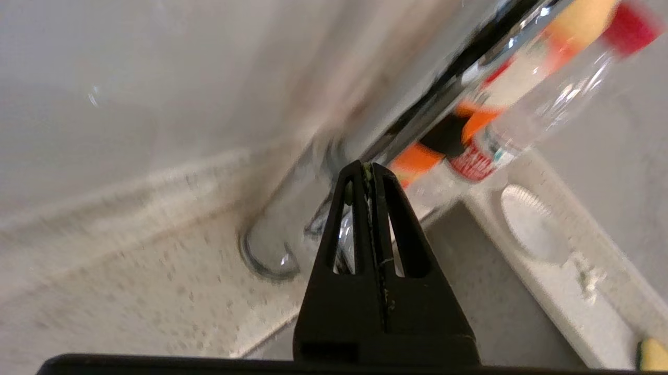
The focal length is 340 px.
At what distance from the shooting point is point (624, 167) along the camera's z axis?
0.39 m

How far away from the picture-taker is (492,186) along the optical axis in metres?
0.43

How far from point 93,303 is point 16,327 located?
0.096 feet

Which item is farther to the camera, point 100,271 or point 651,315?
point 651,315

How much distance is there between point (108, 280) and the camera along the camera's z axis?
0.18 metres

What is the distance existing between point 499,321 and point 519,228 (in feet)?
0.41

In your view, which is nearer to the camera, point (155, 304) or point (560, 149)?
point (155, 304)

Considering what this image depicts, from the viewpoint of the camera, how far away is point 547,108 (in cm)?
24.0

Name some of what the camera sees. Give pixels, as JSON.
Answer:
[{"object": "chrome tap", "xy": [323, 208]}]

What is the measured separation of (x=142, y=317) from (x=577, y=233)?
0.49 m

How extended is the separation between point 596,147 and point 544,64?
30.6 cm

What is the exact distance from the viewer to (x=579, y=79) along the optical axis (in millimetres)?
225

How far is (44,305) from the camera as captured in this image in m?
0.16

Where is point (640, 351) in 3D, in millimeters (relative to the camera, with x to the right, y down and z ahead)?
(367, 199, 403)

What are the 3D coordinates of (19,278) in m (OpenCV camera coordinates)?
(-0.144, 0.041, 0.151)

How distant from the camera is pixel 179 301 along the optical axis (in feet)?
0.66

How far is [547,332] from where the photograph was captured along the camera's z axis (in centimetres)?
39.0

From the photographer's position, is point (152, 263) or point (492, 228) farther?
point (492, 228)
